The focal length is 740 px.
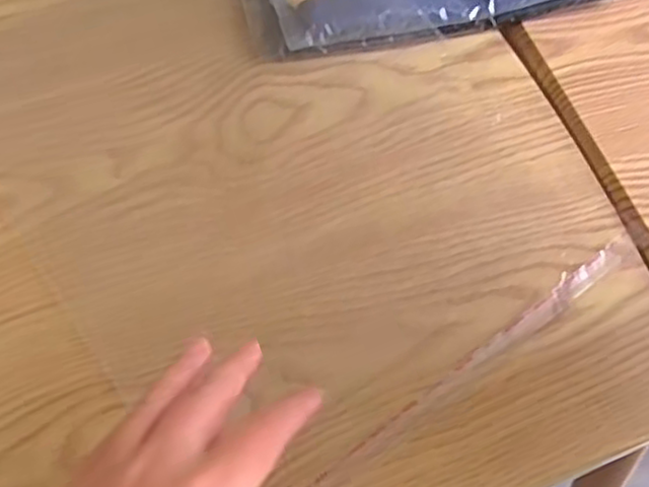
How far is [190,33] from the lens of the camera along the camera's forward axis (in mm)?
538

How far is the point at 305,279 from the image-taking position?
1.443ft

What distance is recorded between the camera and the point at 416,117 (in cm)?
50.4

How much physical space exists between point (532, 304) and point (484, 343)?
4.1 cm

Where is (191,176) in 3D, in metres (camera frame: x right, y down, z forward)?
(-0.084, -0.043, 0.476)

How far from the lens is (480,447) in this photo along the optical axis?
0.385 m

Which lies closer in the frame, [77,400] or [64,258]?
[77,400]

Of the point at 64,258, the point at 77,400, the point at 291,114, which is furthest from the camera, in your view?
the point at 291,114

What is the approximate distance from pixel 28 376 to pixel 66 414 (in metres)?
0.031

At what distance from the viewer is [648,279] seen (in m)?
0.435

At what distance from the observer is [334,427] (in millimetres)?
392

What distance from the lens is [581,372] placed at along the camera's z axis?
404 millimetres

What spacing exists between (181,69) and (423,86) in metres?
0.170

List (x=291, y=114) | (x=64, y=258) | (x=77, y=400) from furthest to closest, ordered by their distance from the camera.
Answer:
(x=291, y=114), (x=64, y=258), (x=77, y=400)

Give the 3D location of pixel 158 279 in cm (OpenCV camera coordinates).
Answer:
(-9.5, 2.0, 43.9)

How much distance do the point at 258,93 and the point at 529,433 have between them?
28.4cm

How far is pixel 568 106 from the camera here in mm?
505

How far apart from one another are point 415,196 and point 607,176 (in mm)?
131

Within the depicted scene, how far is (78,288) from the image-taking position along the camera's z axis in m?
0.434

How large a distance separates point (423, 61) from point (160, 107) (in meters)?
0.189

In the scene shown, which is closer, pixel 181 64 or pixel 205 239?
pixel 205 239

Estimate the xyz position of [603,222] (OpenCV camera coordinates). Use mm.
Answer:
(178, -13, 454)
